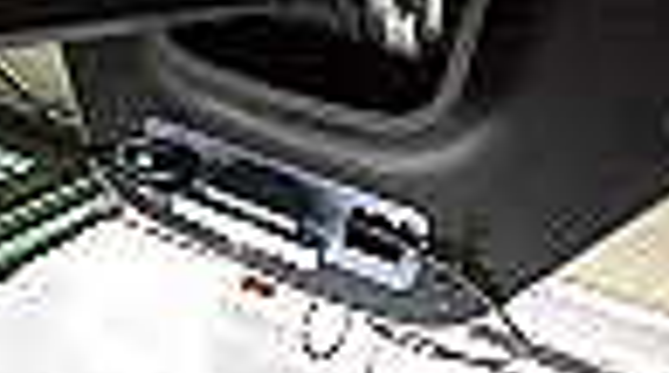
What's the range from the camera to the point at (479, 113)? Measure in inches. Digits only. 14.3
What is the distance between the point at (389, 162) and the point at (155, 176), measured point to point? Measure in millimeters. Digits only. 184
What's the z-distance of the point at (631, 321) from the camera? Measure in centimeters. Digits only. 63.5
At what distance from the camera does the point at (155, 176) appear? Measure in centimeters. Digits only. 46.5
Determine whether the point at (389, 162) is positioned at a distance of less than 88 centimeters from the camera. yep
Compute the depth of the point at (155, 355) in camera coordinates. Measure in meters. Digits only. 0.942
